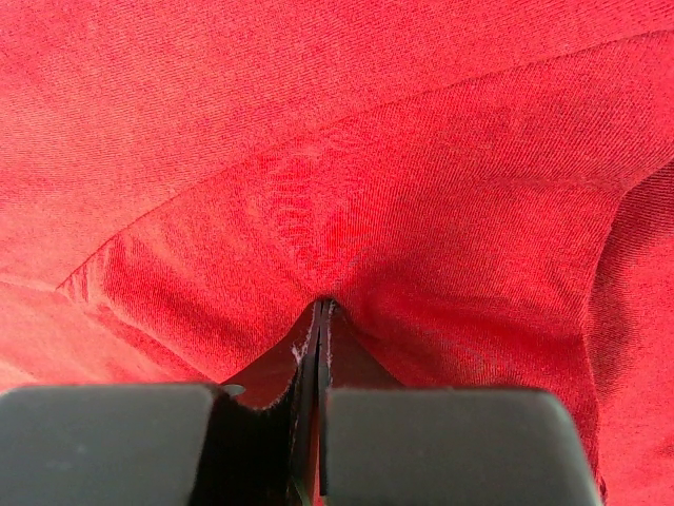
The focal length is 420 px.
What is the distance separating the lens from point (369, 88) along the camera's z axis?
100 mm

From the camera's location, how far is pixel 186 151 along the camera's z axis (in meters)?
0.124

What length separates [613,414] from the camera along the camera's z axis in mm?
136

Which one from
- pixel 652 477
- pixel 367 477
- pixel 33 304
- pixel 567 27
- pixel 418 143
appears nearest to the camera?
pixel 367 477

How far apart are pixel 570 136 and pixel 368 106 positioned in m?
0.047

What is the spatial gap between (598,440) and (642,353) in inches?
1.36

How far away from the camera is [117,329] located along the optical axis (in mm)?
172

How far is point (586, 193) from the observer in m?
0.103

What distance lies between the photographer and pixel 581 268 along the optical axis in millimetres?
113

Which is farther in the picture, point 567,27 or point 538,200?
point 538,200

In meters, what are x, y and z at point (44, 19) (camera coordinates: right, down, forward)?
(-0.078, -0.062, 0.109)

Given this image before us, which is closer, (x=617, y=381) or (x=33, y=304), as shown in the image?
(x=617, y=381)

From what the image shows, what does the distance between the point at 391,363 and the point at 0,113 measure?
0.152 metres

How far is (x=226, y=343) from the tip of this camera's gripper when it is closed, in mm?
38

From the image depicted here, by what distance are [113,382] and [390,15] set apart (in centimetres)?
21.0

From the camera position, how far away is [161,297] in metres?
0.153

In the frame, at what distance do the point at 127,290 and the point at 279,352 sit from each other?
88 mm

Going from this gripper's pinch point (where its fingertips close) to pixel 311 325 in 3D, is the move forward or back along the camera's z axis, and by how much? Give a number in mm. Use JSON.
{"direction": "back", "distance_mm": 33}

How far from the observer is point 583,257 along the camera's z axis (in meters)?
0.112

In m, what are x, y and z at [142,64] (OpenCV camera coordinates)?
(-0.054, -0.052, 0.113)

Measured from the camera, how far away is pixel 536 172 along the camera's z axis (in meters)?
0.101

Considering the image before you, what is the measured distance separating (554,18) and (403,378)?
11.3 cm

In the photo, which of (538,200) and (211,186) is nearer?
(538,200)

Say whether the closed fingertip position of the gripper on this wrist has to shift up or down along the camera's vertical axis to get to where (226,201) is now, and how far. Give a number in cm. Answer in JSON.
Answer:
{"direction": "up", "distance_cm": 3.6}

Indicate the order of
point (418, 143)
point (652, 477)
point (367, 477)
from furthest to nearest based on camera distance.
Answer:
point (652, 477), point (418, 143), point (367, 477)

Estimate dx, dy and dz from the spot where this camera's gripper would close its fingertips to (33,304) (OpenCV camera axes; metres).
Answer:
(-0.138, 0.003, 0.043)

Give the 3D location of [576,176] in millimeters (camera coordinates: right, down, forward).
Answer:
(57, -19, 100)
